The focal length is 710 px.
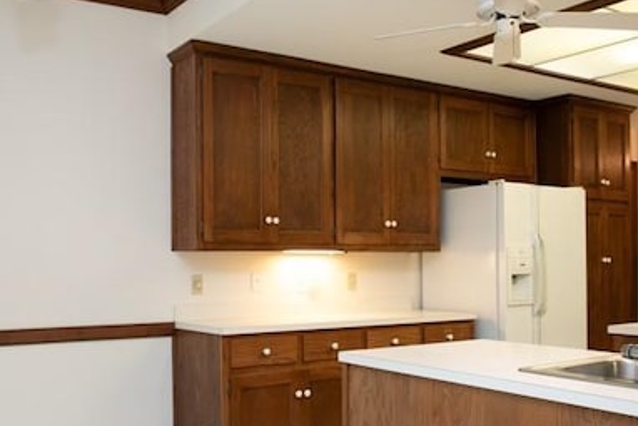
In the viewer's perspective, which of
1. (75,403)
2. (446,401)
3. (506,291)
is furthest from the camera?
(506,291)

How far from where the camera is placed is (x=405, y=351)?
8.08ft

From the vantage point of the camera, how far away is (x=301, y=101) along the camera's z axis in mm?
4017

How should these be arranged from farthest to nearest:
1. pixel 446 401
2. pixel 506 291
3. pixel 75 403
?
pixel 506 291, pixel 75 403, pixel 446 401

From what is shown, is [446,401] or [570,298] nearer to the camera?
[446,401]

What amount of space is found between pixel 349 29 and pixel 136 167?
4.33ft

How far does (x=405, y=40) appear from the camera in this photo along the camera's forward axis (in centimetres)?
374

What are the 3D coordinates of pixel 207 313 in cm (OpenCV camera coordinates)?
(-62, 56, 392)

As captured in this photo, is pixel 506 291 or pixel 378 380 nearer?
pixel 378 380

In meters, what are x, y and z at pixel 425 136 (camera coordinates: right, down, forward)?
(0.67, -0.48, 4.56)

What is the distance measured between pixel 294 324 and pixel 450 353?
132 cm

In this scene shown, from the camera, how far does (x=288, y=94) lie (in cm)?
397

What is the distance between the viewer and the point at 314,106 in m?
4.07

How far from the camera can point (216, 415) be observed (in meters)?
3.40

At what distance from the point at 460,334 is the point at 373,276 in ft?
2.23

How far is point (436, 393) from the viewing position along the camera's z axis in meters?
2.14

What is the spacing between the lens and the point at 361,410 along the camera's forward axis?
95.4 inches

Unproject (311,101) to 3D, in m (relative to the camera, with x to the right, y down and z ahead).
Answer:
(-0.04, -0.63, 4.06)

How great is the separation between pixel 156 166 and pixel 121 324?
2.85ft

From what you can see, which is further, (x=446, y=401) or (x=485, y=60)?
(x=485, y=60)

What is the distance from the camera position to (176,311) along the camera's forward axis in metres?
3.85

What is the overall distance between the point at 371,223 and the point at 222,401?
1455 millimetres

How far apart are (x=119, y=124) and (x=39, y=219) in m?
0.66
